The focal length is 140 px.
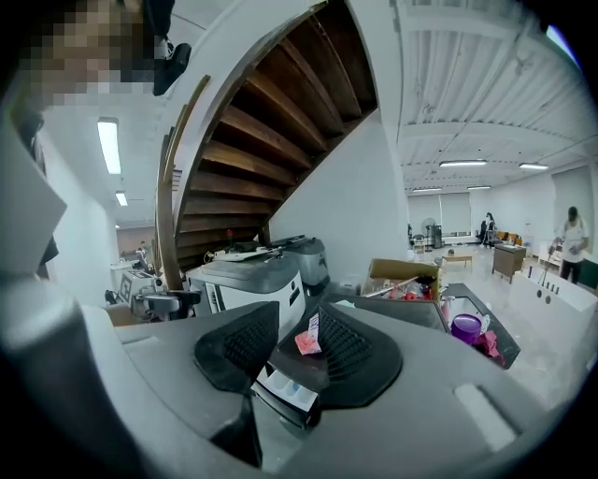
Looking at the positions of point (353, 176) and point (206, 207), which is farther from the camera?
point (353, 176)

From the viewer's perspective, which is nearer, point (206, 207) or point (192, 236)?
point (206, 207)

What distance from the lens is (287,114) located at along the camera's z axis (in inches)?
33.28

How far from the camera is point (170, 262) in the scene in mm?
1081

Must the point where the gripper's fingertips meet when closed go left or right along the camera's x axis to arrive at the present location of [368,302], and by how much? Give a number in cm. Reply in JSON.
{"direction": "right", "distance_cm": 34.5}

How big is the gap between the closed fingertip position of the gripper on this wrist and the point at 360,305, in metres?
0.64

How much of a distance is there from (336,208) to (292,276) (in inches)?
40.34

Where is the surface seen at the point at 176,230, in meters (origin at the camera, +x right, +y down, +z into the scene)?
(-1.169, -0.040, 1.094)

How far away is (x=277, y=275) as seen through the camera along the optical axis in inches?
26.81

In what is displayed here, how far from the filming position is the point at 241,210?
1.53m

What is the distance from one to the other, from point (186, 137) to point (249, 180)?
88.0 centimetres

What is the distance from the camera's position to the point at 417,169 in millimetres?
2835

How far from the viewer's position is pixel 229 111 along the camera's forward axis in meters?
0.65

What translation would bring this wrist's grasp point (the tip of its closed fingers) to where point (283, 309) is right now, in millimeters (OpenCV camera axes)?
(-71, 324, 558)

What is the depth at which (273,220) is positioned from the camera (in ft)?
6.57

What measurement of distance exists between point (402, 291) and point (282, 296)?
32.56 inches

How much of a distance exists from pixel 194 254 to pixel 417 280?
7.906 feet

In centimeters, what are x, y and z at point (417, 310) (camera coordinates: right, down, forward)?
(51.9, 33.1, 46.9)

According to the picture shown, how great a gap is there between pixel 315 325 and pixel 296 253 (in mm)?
840

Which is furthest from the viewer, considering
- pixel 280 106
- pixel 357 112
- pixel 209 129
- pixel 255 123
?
pixel 357 112

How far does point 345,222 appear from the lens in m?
1.51

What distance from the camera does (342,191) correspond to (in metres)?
1.48

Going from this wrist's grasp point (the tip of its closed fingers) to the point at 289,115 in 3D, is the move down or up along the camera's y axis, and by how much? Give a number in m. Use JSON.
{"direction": "up", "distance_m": 0.929}

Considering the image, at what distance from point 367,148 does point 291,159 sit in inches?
32.36

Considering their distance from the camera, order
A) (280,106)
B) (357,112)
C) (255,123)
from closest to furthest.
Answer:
(280,106)
(255,123)
(357,112)

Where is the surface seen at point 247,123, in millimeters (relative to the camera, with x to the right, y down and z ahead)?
(-351, -751, 779)
